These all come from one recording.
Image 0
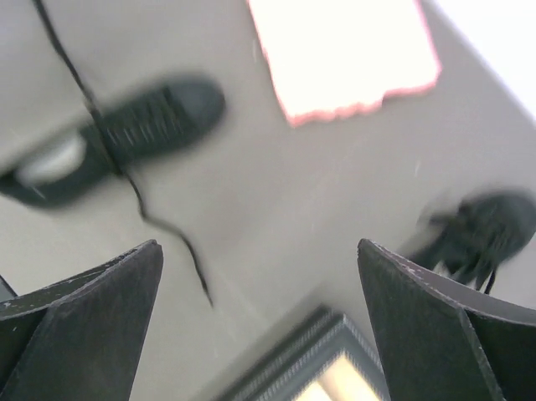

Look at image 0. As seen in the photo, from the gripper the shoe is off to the right.
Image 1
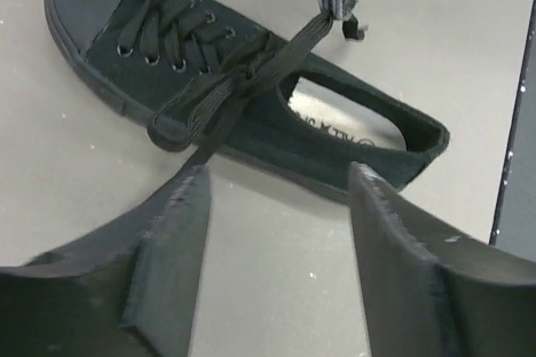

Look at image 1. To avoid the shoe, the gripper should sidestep right.
